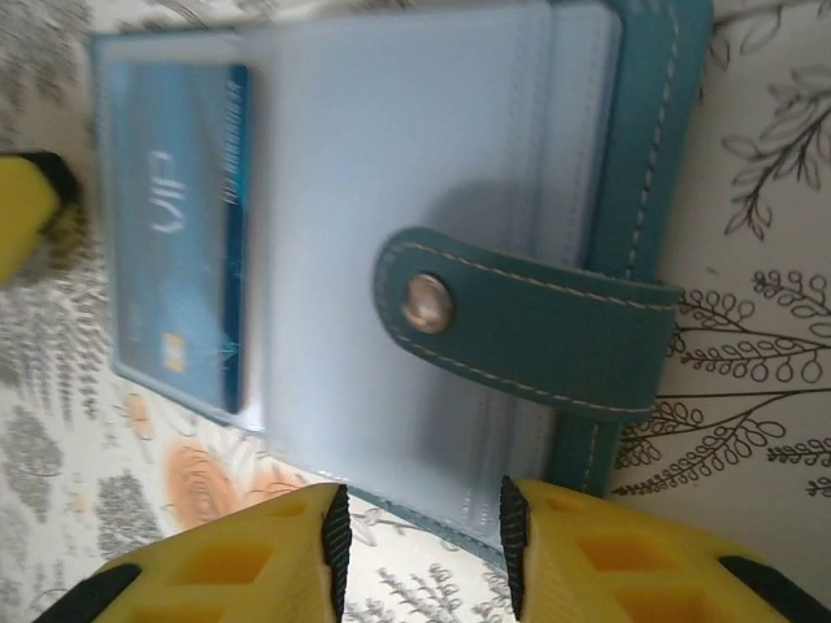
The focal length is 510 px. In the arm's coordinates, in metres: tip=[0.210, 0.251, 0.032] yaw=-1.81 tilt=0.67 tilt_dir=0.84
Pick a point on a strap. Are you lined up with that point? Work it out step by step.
Strap: pixel (564, 338)
Going straight down, the gripper lands at: (451, 484)
Gap right in the picture ~ 0.024 m
Gap up in the picture ~ 0.034 m
Picture right, in the arm's axes = (cos(yaw), sin(yaw)) = (cos(-1.81), sin(-1.81)) = (-0.237, -0.972)
Picture up, in the arm's axes = (-sin(yaw), cos(yaw)) = (0.972, -0.237)
Move = gap right * picture right + gap up * picture up = 0.024 * (-0.237, -0.972) + 0.034 * (0.972, -0.237) = (0.027, -0.031) m
Goal = tip + move = (0.210, 0.251) + (0.027, -0.031) = (0.237, 0.220) m
Length of the move = sqrt(0.027**2 + (-0.031)**2) = 0.041 m
Lined up (within 0.02 m)? 0.041 >= 0.02, so no
